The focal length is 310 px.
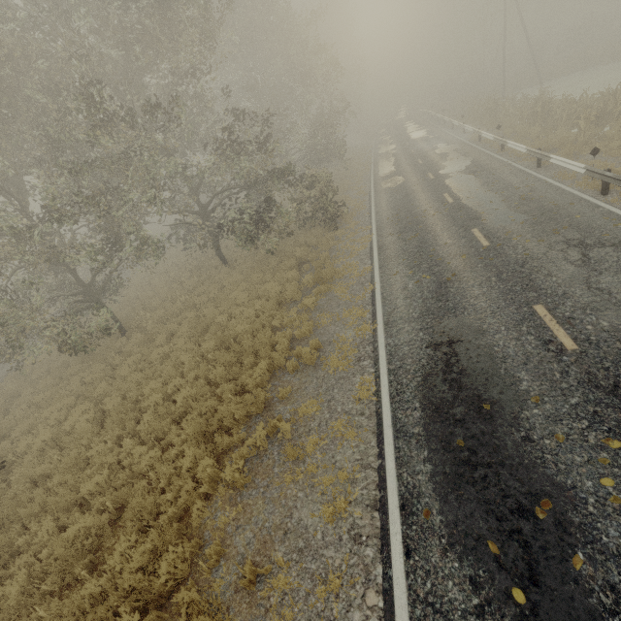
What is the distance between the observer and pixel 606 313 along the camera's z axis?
6.30m

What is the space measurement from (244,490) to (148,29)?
51.5 ft

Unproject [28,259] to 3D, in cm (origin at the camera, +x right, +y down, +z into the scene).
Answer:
(-996, -180, 1098)

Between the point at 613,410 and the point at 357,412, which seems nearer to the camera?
the point at 613,410

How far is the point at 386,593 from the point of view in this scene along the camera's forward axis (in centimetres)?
416

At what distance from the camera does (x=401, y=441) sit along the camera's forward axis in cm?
576

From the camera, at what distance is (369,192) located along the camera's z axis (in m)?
21.9

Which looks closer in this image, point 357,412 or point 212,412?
point 357,412

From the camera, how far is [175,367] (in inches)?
456

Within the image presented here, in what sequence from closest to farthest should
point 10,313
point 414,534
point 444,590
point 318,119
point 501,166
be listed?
point 444,590, point 414,534, point 10,313, point 501,166, point 318,119

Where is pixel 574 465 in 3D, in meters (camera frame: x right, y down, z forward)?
(3.76, 2.20, 4.41)

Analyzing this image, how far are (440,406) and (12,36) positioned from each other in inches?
683

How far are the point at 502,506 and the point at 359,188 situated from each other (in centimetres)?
2285

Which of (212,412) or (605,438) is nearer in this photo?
(605,438)

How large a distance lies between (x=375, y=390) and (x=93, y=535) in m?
6.62

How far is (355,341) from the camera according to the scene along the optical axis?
8914 millimetres

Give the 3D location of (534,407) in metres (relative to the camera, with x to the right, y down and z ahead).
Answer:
(3.81, 1.65, 5.29)

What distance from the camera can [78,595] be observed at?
543 centimetres

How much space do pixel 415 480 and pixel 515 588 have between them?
5.45 feet

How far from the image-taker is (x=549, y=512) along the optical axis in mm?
4102

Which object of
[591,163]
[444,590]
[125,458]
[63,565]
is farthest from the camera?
[591,163]

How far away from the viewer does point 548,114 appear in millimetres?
20016
